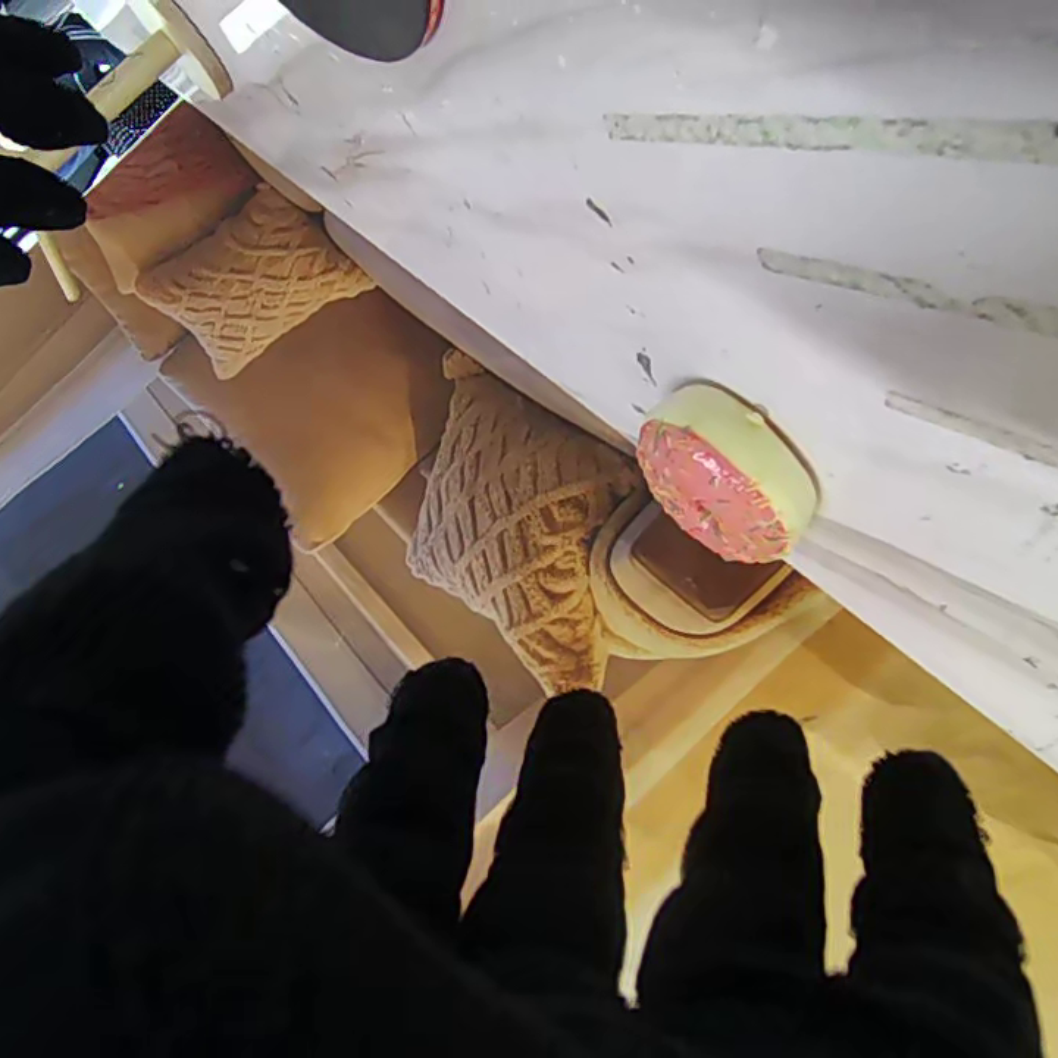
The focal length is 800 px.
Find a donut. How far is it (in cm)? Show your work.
Position in the image: (725, 475)
Edges: (657, 406), (794, 543)
Apparent size = sqrt((794 - 657)**2 + (543 - 406)**2) = 194 px
Real size ~ 7.6 cm
Depth = focal length * real size / apparent size = 800 * 7.6 / 194 = 31.3 cm
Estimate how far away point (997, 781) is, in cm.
43.5
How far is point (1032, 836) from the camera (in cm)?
41.8
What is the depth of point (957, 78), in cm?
14.0
